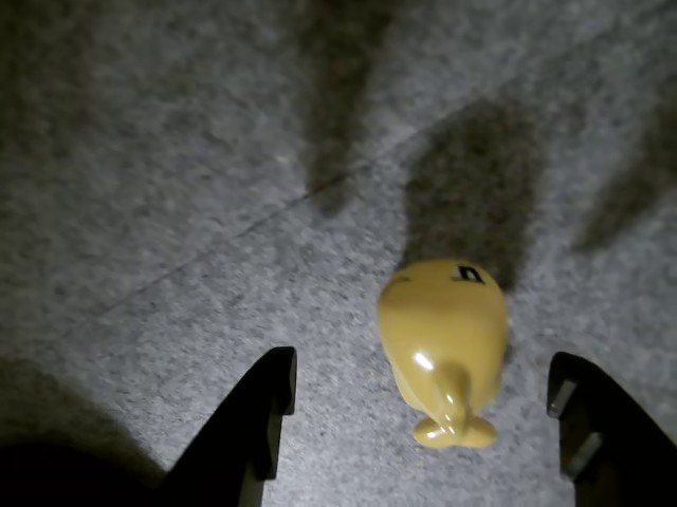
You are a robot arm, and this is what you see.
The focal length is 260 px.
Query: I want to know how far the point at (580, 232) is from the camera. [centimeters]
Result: 13.2
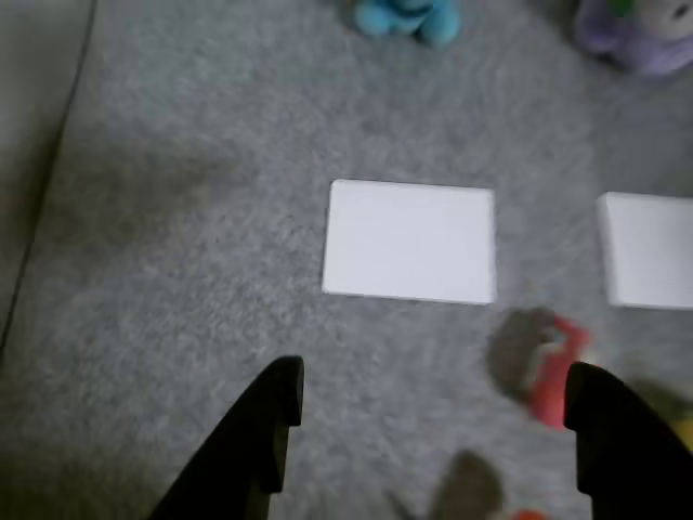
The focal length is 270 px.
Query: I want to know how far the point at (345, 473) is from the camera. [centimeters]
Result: 21.9
